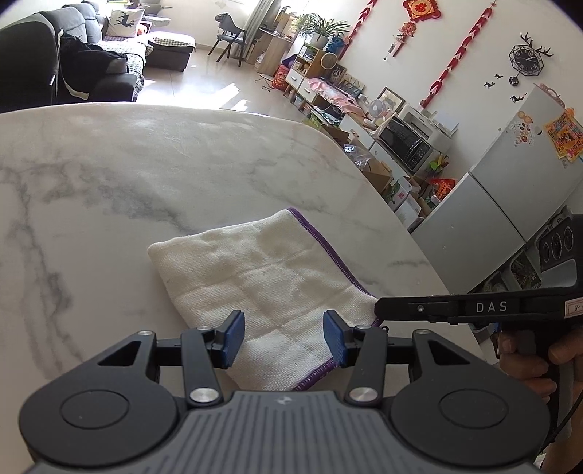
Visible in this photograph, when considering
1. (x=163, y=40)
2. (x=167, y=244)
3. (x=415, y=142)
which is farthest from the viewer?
(x=163, y=40)

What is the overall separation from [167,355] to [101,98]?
1088mm

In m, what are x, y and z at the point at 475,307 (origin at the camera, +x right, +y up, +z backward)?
(0.116, -0.034, -0.132)

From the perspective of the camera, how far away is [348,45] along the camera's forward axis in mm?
2468

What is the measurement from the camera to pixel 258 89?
116.54 inches

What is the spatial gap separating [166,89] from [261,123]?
2298mm

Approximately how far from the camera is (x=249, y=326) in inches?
6.55

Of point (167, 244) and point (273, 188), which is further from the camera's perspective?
point (273, 188)

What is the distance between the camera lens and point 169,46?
2.092 m

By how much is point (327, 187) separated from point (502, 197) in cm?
137.3

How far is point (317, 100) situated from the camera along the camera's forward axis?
8.646 feet

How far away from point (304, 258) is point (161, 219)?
0.422 ft

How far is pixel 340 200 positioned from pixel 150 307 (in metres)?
0.287

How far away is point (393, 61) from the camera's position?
205.5cm

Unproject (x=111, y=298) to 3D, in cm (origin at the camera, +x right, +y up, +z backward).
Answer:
(-12.0, -3.3, -15.9)

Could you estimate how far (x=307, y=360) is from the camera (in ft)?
0.526

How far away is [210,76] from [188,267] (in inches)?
131.78

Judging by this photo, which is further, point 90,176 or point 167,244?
point 90,176

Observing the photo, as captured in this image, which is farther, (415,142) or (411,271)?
(415,142)

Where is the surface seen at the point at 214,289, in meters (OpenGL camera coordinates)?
(-0.047, -0.026, -0.179)

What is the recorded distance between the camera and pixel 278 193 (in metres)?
0.315

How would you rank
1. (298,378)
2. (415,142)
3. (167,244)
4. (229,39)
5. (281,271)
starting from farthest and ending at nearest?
(229,39) → (415,142) → (281,271) → (167,244) → (298,378)

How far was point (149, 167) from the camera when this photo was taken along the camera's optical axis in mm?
253
